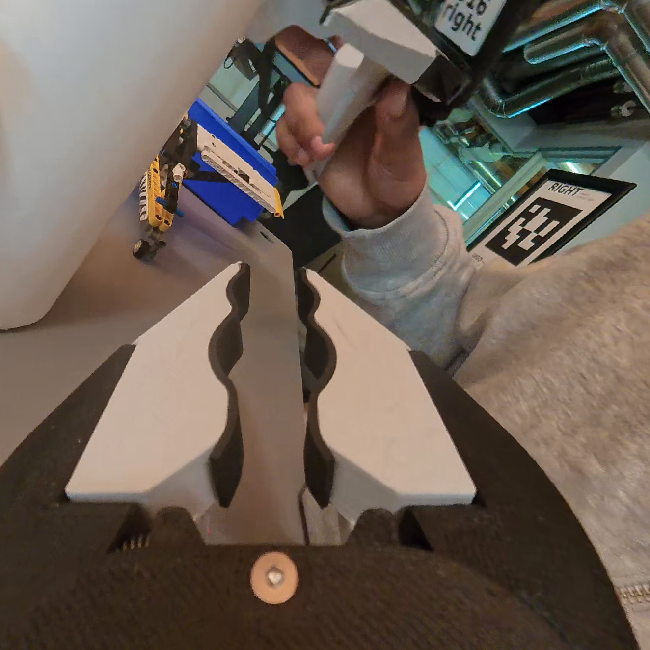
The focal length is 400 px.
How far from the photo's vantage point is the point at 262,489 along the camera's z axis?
0.216m

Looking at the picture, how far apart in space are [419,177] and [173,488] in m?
0.254

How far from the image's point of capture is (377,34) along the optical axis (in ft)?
0.463

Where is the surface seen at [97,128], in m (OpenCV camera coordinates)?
(-0.079, -0.067, 0.123)

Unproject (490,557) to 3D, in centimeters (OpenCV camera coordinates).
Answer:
(2.2, 3.3, 6.1)

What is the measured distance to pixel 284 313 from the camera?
465 mm

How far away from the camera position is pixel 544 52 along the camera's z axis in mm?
2839

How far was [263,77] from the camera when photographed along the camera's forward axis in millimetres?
1620

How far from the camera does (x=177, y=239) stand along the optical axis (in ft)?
1.278

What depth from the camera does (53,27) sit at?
0.335 feet

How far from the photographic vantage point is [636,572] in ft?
0.607

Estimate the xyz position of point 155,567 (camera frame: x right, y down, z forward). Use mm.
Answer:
(-23, 31, 50)

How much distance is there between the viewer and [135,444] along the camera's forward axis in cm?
6.9
